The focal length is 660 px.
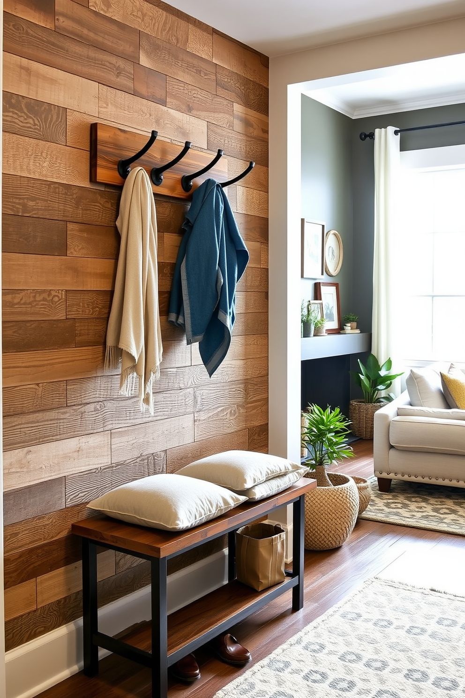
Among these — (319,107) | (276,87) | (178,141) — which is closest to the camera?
(178,141)

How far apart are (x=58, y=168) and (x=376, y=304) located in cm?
423

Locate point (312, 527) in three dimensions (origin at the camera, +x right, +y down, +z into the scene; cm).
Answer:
(40, 89, 330)

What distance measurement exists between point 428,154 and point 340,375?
2092 mm

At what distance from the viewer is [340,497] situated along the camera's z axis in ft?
10.8

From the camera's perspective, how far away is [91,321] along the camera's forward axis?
2311 millimetres

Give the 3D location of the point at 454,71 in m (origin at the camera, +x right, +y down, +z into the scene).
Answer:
(1.67, -2.08, 4.94)

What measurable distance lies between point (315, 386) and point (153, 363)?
3.69 meters

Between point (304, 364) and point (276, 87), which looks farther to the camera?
point (304, 364)

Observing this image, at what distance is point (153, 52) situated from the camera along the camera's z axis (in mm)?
2557

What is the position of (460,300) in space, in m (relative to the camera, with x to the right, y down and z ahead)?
(2.02, -0.42, 5.83)

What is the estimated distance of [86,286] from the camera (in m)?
2.29

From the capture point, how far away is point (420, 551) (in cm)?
335

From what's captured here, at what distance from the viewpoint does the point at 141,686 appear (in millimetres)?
2168

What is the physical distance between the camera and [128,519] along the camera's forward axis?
2166 millimetres

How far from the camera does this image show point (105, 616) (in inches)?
94.0

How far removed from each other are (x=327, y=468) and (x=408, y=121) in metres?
3.19

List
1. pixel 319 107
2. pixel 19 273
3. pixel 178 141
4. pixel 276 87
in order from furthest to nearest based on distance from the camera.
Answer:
pixel 319 107, pixel 276 87, pixel 178 141, pixel 19 273

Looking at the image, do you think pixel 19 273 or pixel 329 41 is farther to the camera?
pixel 329 41

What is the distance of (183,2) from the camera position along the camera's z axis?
2.62m

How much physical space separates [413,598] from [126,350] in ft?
5.33

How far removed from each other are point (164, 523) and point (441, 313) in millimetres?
4485
